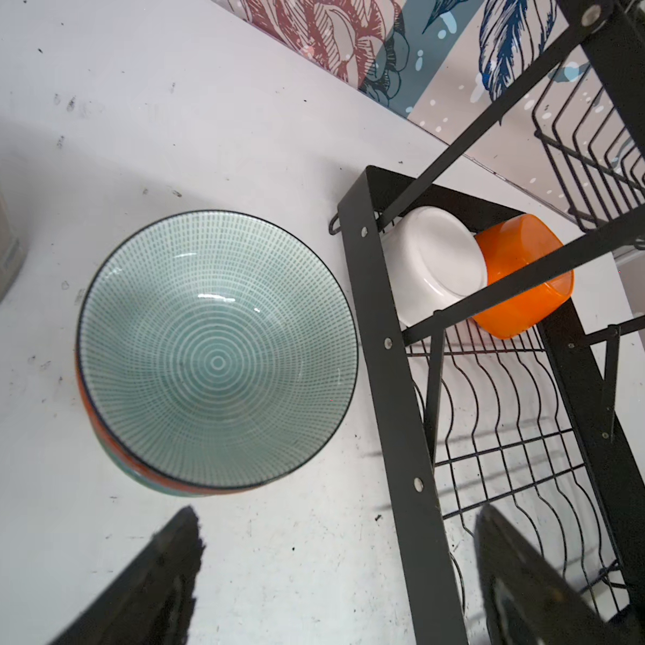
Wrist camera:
Compared with the orange bowl at pixel (517, 240), is the teal bowl at pixel (216, 345) further right or left in the photo?
Answer:
left
Down or up in the picture: which way must the teal bowl at pixel (216, 345) go to end up at the orange bowl at pixel (517, 240)?
Answer:
up
Does the teal bowl at pixel (216, 345) have a width above 80mm? (Y/N)
Answer:
Y
